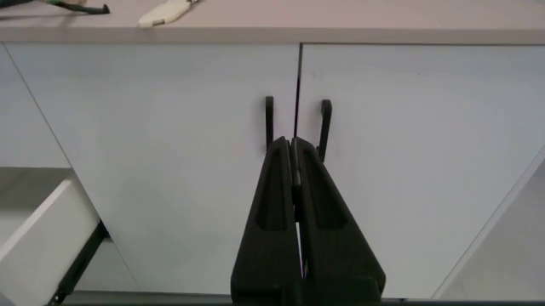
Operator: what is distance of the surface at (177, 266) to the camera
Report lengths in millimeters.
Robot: 718 millimeters, roughly.
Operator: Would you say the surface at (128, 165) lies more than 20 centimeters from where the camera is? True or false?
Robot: True
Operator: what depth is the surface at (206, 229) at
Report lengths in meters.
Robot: The depth is 0.626 meters.
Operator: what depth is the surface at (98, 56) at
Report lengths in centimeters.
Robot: Somewhere near 38.2 centimeters.
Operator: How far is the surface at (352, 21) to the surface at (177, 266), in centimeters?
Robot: That's roughly 67.5 centimeters.
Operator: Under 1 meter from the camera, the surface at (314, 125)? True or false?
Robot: True
